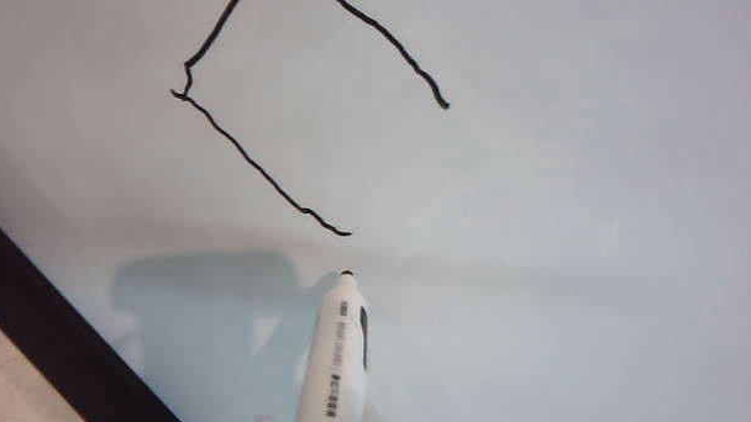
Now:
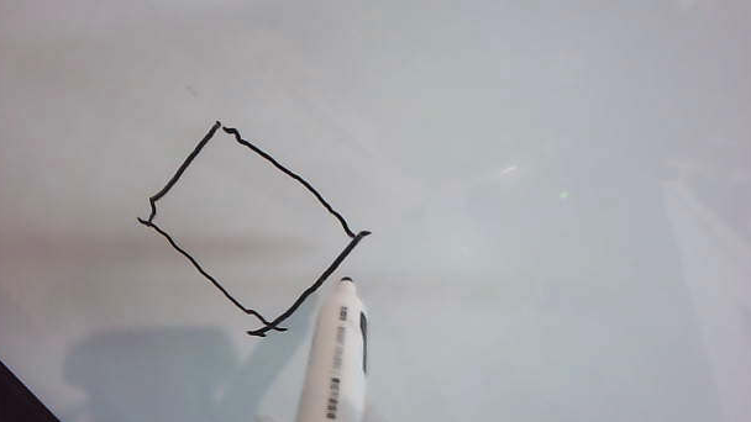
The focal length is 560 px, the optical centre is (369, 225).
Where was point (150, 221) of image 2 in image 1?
[185, 94]
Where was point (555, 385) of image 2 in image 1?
[727, 319]
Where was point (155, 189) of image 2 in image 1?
[190, 50]
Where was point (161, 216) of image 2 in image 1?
[198, 87]
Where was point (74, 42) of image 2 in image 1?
out of view
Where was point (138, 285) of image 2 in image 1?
[175, 177]
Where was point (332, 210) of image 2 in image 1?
[420, 69]
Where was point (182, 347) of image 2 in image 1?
[225, 253]
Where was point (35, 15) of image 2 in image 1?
out of view
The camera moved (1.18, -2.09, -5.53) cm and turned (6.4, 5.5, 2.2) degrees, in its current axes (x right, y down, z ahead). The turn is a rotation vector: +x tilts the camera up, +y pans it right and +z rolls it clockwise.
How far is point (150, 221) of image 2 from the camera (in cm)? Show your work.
In image 1: (185, 94)
Lens distortion: small
Without the rotation = (185, 94) rotated by (-6.4, -5.5, -2.2) degrees = (124, 163)
Disparity in y = 163 - 221 = -58 px
Pixels from centre = 163 - 225 = -62 px
Depth = (focal length * move down - pixels from centre * move ahead) / disparity = (560 * (-2.09) - (-62) * (-5.53)) / (-58) = (-1170.4 - 342.86) / (-58) = -1513.26 / (-58) = 26.1 cm
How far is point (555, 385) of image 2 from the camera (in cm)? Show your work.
In image 1: (727, 319)
Lens distortion: small
Without the rotation = (727, 319) rotated by (-6.4, -5.5, -2.2) degrees = (667, 365)
Disparity in x = 667 - 555 = 112 px
Pixels from centre = 667 - 369 = 298 px
Depth = (focal length * move right - pixels from centre * move ahead) / disparity = (560 * 1.18 - 298 * (-5.53)) / 112 = (660.8 - (-1647.94)) / 112 = 2308.74 / 112 = 20.6 cm
